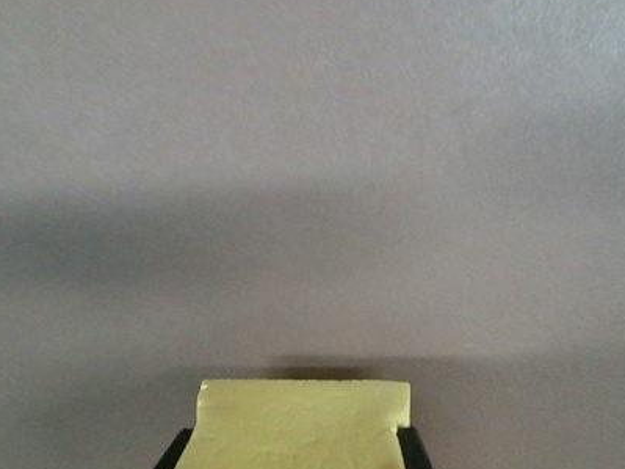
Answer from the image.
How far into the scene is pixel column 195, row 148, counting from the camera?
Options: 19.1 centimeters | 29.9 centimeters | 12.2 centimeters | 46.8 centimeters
19.1 centimeters
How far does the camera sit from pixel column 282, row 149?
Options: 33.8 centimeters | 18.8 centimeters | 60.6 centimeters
18.8 centimeters
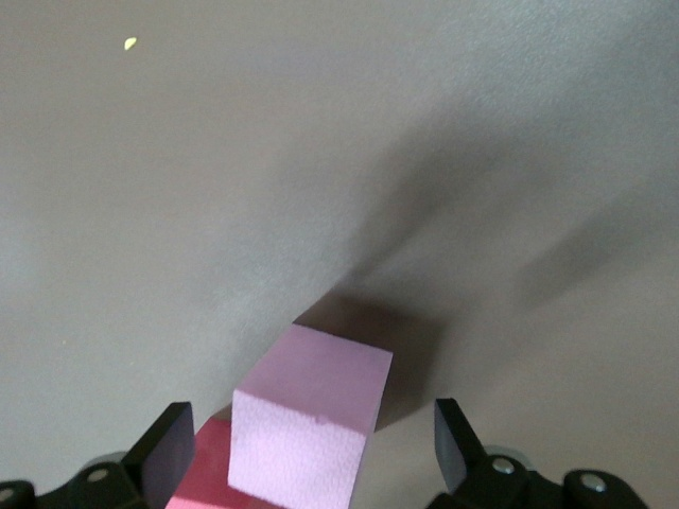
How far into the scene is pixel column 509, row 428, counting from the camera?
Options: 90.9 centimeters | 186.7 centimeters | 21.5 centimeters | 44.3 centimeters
21.5 centimeters
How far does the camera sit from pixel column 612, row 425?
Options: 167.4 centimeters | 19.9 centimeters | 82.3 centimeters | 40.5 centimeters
19.9 centimeters
